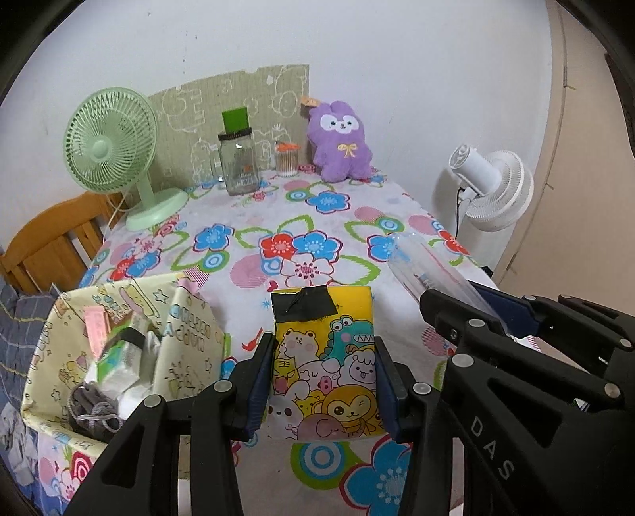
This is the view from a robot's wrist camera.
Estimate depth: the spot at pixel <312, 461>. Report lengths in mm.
157 mm
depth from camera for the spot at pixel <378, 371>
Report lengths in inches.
3.7 in
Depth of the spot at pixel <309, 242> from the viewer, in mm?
357 mm
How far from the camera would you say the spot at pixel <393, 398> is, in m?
0.072 m
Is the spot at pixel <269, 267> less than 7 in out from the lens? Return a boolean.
false
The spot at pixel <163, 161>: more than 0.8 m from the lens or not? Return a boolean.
false
